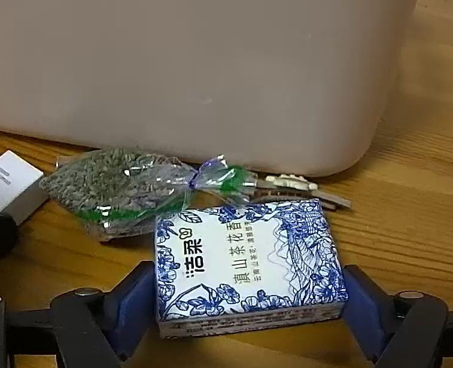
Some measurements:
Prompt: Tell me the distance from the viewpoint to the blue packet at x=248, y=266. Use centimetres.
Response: 13cm

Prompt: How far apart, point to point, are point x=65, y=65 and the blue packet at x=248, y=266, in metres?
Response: 0.11m

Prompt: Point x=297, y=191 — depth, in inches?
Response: 7in

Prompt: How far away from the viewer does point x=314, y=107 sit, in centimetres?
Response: 16cm

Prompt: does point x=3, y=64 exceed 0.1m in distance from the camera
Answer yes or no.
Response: Yes

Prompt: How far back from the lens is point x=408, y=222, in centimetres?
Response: 19cm

